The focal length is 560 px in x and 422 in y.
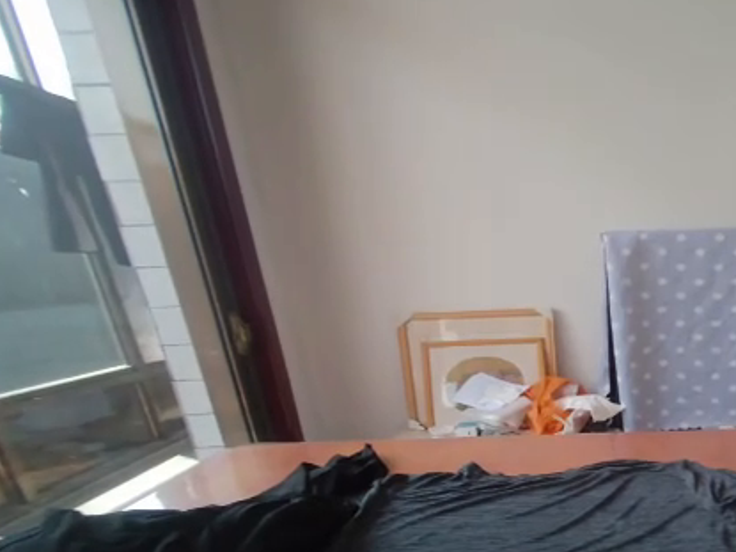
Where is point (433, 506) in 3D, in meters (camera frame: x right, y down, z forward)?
(0.073, 0.409, 0.713)

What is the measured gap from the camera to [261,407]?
68.14 inches

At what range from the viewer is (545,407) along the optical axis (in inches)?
56.88

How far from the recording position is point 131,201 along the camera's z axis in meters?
1.807

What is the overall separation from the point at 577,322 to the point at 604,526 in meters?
1.070

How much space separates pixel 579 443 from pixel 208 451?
4.369 feet

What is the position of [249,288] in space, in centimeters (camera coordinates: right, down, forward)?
(-29.5, 6.5, 173.7)

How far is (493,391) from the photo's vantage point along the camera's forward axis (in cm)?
168.3

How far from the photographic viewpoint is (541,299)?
1.663 meters

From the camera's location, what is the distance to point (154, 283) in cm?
183.9

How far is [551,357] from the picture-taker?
5.521 feet

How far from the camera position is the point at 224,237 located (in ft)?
5.570

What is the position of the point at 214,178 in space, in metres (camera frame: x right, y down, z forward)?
(-0.329, -0.279, 1.674)

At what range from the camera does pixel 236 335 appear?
1.692 m

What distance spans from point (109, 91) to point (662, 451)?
1646mm
